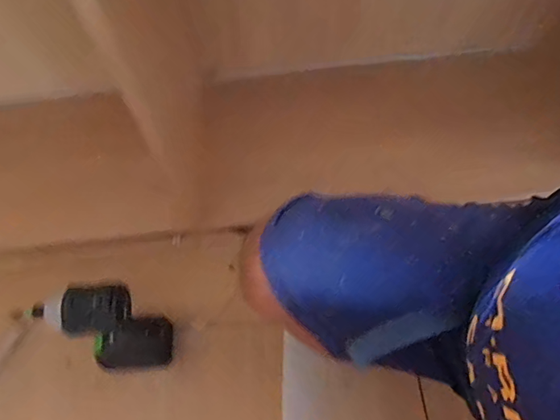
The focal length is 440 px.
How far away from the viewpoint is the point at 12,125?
2.985 ft

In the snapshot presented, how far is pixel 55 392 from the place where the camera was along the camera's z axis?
71.3 cm

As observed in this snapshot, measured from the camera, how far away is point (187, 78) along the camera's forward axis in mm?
944

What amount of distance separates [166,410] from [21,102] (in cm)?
68.2

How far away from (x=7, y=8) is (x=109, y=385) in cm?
69.2

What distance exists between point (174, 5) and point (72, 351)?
2.173 ft

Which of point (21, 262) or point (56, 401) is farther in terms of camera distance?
point (21, 262)

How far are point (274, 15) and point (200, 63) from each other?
0.589 feet

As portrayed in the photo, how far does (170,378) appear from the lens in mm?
726

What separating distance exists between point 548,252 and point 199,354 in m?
0.618

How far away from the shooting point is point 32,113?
92.1 cm

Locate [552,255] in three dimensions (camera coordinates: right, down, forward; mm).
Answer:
(146, 25, 237)

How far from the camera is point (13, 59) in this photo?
871 mm

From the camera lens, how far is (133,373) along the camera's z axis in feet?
2.390

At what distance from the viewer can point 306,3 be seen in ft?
2.961

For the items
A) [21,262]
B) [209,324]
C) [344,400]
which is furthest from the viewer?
[21,262]

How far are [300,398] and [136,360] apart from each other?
0.938 feet

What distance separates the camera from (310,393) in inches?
25.66

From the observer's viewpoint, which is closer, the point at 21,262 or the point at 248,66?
the point at 21,262

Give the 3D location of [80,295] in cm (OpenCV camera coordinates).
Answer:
(-25.5, 11.0, 55.9)

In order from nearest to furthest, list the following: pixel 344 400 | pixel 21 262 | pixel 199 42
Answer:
pixel 344 400 → pixel 21 262 → pixel 199 42

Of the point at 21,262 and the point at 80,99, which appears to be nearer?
the point at 21,262

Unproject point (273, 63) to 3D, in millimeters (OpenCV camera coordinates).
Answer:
(-15, -321, 994)
